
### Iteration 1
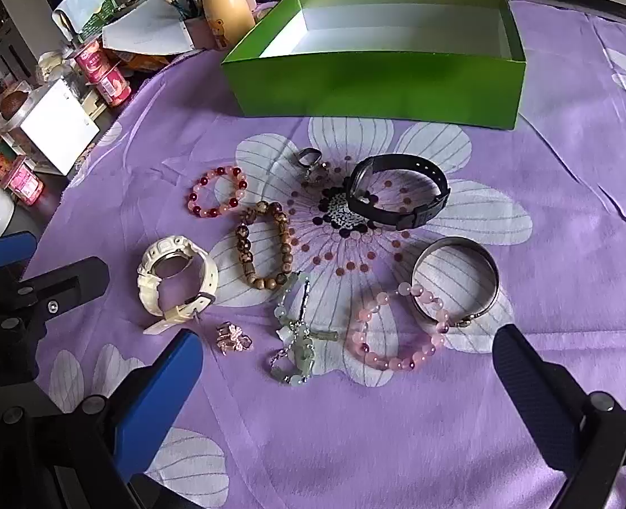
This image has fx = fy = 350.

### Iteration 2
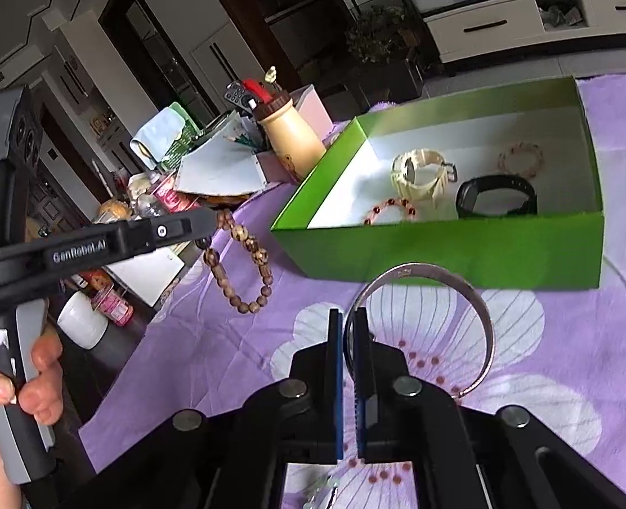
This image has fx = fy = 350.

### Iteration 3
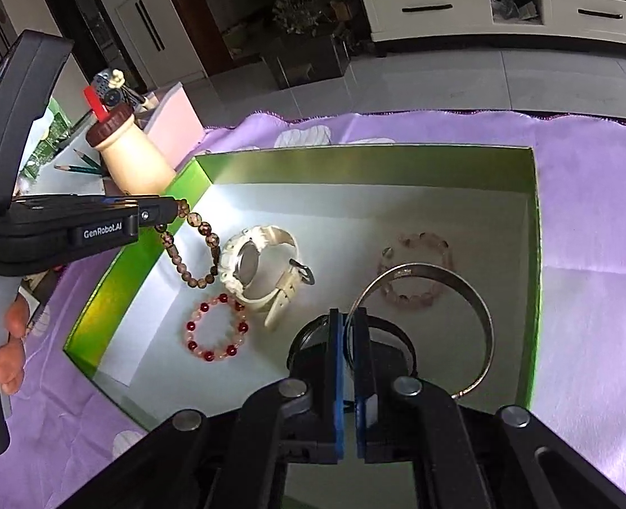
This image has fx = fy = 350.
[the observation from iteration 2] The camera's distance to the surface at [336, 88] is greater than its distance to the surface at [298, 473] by 231.6 centimetres.
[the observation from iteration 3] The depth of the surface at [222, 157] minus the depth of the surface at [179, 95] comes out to -15.7 centimetres.
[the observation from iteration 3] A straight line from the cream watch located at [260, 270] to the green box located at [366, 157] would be 12.4 centimetres long.
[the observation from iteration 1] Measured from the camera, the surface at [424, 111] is 27.5 centimetres away.
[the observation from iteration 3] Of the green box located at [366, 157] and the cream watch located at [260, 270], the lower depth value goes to the green box.
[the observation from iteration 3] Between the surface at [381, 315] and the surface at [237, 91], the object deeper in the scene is the surface at [237, 91].
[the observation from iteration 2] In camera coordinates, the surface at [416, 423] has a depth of 6.9 centimetres.
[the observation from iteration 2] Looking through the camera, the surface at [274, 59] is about 250.5 centimetres away.
